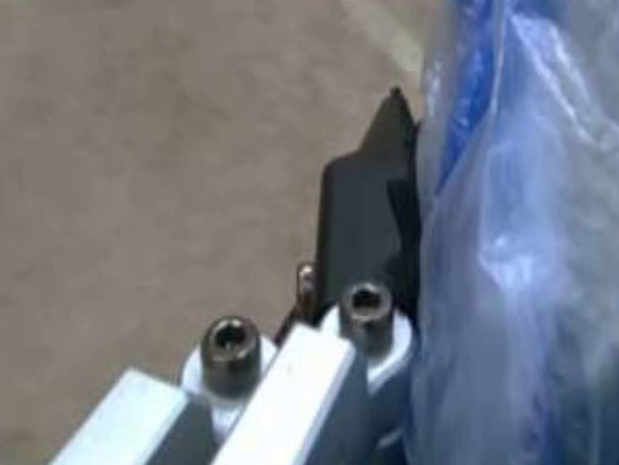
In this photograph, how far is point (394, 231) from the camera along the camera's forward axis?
0.380 ft

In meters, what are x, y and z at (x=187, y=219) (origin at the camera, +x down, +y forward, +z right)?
(-0.008, 0.493, -0.084)

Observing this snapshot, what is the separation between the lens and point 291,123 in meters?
0.566

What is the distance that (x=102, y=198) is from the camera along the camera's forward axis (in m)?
0.487

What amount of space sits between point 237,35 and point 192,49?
0.144 ft

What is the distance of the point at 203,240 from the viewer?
48.7 cm

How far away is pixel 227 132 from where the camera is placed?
1.786ft

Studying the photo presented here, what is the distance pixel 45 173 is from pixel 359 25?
0.313 meters

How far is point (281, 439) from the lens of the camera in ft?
0.263

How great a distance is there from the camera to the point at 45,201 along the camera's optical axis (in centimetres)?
47.6

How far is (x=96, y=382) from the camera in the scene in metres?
0.418

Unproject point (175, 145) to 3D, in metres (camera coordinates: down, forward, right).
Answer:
(-0.051, 0.526, -0.099)

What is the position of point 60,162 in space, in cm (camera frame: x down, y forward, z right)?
(-3.9, 49.5, -17.4)

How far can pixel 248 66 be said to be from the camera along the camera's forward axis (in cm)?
59.2

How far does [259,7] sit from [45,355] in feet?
1.062
